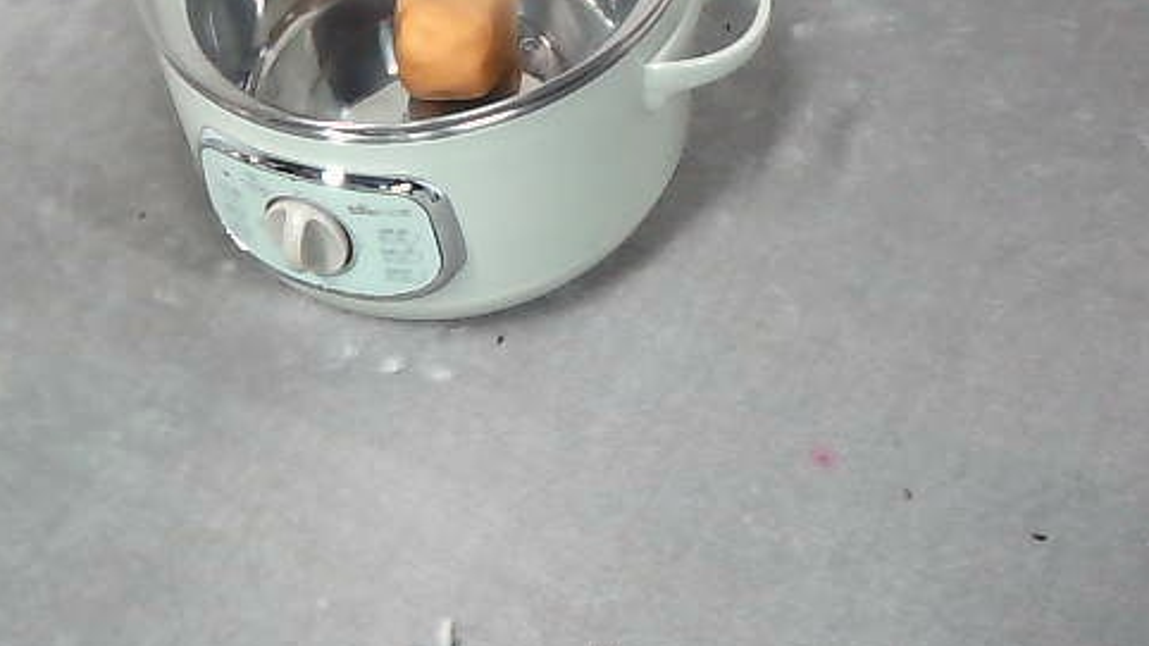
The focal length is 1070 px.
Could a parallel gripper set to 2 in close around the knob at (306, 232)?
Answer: yes
